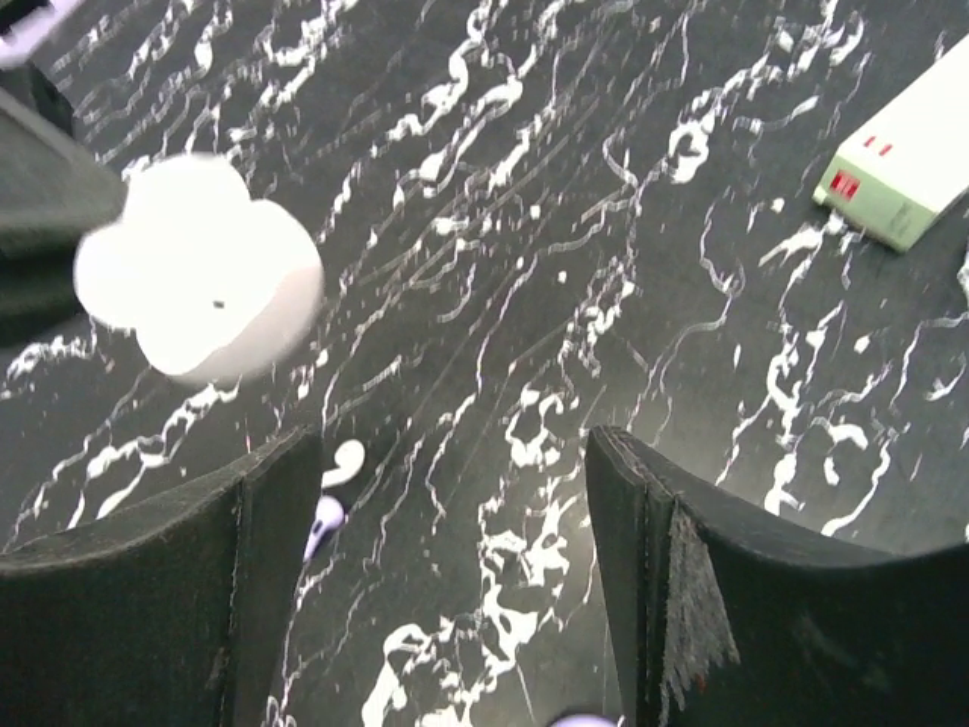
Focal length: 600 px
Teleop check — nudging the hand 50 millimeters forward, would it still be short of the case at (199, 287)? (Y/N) N.
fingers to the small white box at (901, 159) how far 10.8 inches.
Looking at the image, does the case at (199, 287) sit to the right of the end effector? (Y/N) N.
